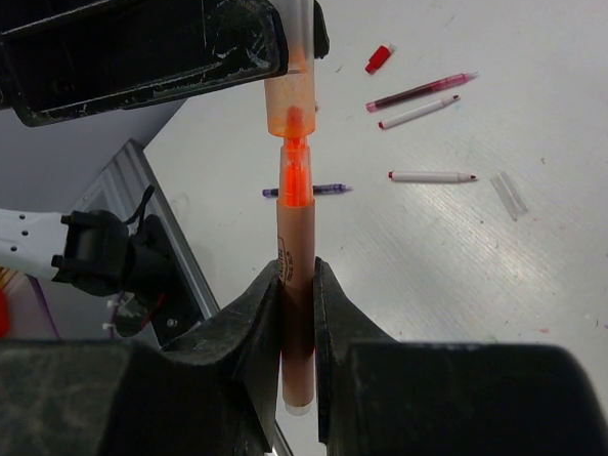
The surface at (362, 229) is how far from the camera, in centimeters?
Approx. 42.6 centimeters.

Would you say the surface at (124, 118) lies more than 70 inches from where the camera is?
No.

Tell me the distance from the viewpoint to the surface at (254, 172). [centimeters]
Approx. 54.0 centimeters.

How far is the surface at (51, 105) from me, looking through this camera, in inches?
Approx. 4.6 inches.

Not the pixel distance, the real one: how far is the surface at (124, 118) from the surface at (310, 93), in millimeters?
Approx. 695 millimeters.

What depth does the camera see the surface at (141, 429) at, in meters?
Approx. 0.039 meters.

